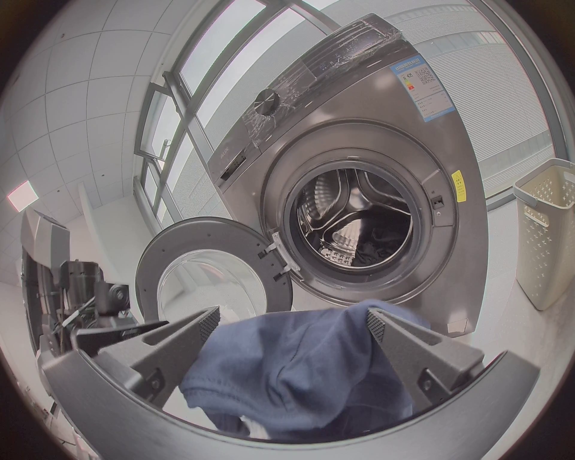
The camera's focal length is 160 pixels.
Prompt: How much distance separates the camera from the spot at column 333, row 298? Answer in millimetres. Tell me briefly.
Response: I'd say 431 millimeters.

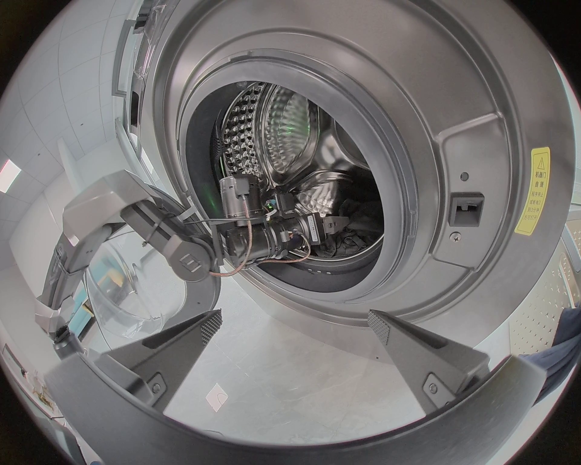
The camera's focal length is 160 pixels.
Prompt: How much distance separates the camera from the spot at column 302, row 344? Answer in millimetres. Tell me briefly.
Response: I'd say 453 millimeters.

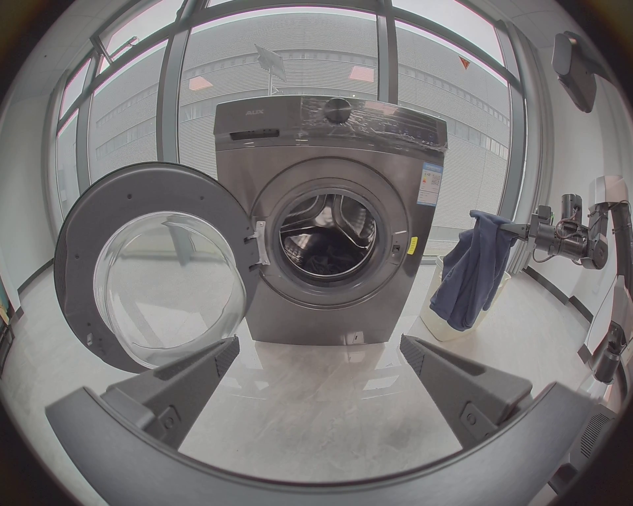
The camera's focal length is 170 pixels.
Prompt: How much distance separates the camera from the spot at column 378, row 190? Answer in millimetres. Tell me briefly.
Response: I'd say 403 millimeters.

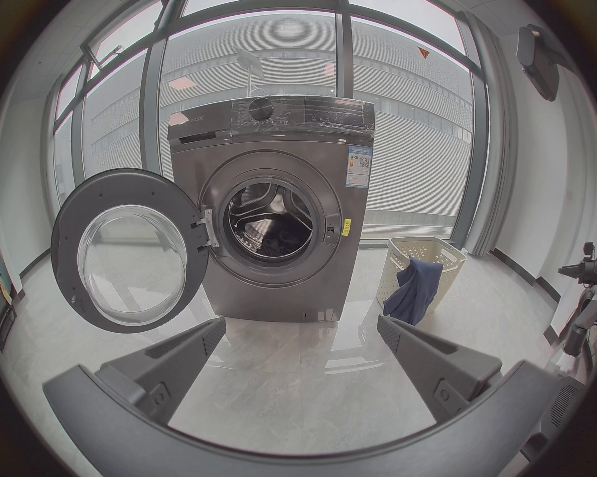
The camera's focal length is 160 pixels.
Prompt: How much distance separates the camera from the spot at column 406, row 199? Answer in millimetres. Tell me briefly.
Response: I'd say 1229 millimeters.

